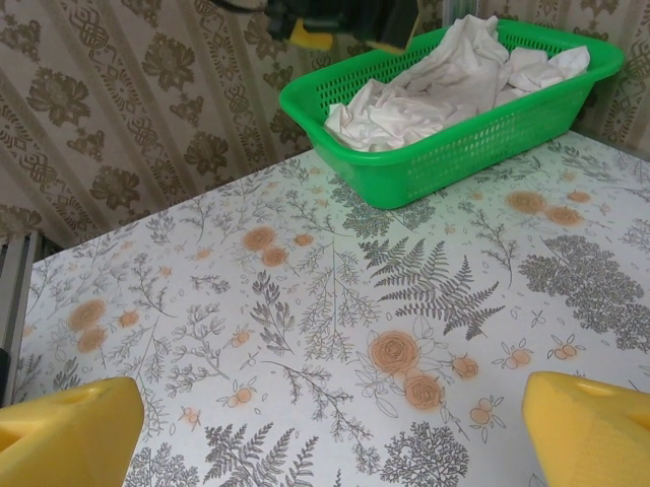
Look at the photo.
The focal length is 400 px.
How much left-right adjustment before the fingers are lined up with the basket located at (457, 152), in cm? Round it. Say it as you would aloud.

right: fourteen centimetres

The basket located at (457, 152) — how far ahead of the fingertips along the approach axis, in cm? Round it. Say it as you would aloud.

thirty-six centimetres

